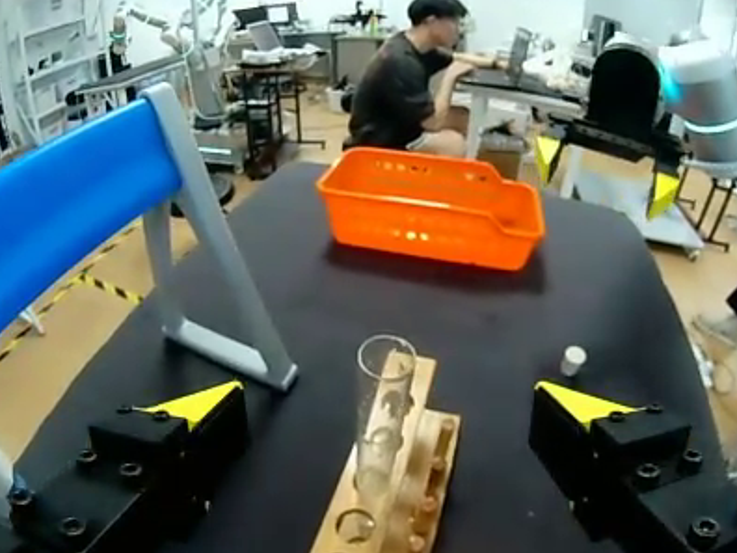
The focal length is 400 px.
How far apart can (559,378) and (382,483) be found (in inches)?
9.52

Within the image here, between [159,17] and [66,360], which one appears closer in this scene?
[66,360]

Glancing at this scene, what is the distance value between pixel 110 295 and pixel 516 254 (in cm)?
178.0

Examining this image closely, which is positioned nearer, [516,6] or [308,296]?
[308,296]

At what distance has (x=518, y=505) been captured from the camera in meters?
0.27

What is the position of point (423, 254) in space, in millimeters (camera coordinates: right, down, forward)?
(72, -29, 516)

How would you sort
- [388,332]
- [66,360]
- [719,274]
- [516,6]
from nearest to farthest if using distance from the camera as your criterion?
[388,332], [66,360], [719,274], [516,6]

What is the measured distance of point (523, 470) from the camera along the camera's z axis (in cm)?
29.0

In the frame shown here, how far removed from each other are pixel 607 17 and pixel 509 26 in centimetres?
136.7

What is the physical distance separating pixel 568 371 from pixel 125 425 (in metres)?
0.39

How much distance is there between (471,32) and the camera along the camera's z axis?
4.08 meters

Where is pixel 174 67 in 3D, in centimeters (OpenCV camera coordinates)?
(-165.5, -169.8, 267.7)

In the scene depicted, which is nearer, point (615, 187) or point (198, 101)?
point (615, 187)

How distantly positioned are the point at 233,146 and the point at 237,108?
1.396 ft

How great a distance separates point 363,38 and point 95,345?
11.206ft

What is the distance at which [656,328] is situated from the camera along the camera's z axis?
0.40 m

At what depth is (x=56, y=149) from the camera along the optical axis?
0.16m

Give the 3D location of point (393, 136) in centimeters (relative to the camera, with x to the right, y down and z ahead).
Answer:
(10.3, -58.4, 158.4)

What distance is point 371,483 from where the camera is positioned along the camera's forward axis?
0.21 meters

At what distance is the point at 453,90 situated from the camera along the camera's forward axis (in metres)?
1.52

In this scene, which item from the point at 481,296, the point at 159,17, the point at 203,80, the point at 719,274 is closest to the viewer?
the point at 481,296

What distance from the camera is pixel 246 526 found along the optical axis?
256mm

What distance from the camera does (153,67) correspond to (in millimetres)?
2622
